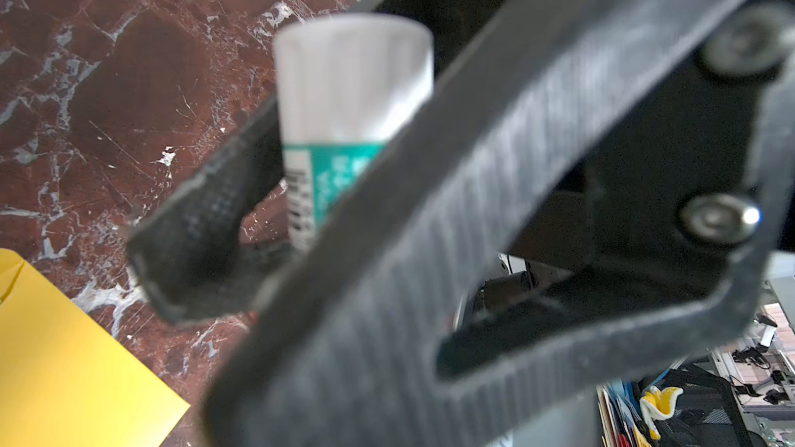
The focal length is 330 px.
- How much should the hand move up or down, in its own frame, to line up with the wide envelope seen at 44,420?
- 6.1 cm down.
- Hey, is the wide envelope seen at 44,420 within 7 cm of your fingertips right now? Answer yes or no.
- No.
